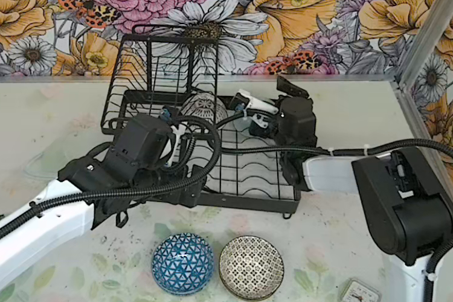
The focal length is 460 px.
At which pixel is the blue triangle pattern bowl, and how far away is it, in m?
(183, 263), 0.888 m
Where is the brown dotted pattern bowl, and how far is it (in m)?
(252, 268), 0.876 m
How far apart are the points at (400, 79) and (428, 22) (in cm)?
18.9
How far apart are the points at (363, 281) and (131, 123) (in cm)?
57.3
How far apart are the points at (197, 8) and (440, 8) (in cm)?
57.2
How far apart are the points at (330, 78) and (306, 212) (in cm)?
45.5
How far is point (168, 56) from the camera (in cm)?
121.2
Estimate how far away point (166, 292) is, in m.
0.82
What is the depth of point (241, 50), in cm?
121.4
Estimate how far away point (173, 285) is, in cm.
85.4
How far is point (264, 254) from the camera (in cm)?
87.1
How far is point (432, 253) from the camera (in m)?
0.59
